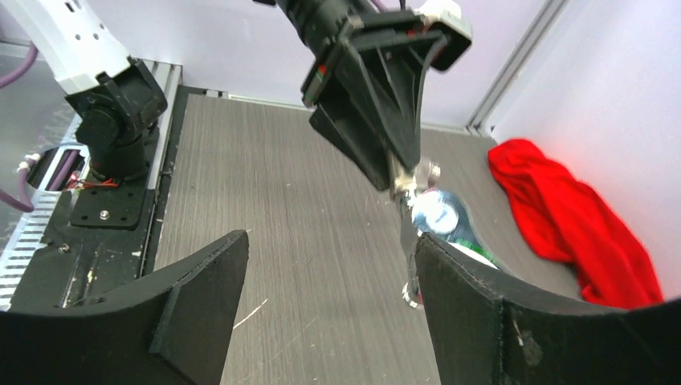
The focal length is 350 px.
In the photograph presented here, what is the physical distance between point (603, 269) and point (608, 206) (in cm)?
11.0

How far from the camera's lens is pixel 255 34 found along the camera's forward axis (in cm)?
66.6

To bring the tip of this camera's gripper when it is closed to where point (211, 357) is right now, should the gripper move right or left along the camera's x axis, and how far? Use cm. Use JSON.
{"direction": "left", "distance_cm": 3.6}

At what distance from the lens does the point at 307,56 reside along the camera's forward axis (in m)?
0.715

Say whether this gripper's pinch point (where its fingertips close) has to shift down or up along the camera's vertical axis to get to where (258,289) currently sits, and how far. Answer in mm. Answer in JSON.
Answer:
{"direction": "down", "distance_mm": 92}

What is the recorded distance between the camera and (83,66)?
1.105 feet

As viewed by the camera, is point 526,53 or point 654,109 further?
point 526,53

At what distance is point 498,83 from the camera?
2.744 ft

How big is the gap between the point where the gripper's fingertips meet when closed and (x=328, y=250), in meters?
0.334

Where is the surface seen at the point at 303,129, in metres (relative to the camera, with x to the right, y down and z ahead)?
(-0.061, -0.128, 0.661)

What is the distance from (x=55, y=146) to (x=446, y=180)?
0.629m

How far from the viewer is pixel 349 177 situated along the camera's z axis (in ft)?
1.964

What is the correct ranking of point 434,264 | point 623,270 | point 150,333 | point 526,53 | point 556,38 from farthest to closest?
1. point 526,53
2. point 556,38
3. point 623,270
4. point 434,264
5. point 150,333

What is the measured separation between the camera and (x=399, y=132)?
216 mm

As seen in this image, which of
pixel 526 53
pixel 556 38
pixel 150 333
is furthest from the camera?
pixel 526 53

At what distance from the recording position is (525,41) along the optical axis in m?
0.761

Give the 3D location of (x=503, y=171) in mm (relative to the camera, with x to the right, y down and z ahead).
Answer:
(340, -52, 702)

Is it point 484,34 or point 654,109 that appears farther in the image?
point 484,34

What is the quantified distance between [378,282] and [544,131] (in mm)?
540

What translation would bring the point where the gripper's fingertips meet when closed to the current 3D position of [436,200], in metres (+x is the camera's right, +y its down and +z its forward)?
(0.053, -0.016, 0.024)

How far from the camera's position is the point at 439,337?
0.117 meters

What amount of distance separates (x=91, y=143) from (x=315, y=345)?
338 mm

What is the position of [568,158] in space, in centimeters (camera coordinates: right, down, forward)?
(45.9, -7.6, 68.1)

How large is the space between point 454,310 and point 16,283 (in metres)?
0.426

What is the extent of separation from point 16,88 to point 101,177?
236 millimetres

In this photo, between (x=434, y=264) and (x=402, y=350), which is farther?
(x=402, y=350)

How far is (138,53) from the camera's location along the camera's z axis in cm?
65.8
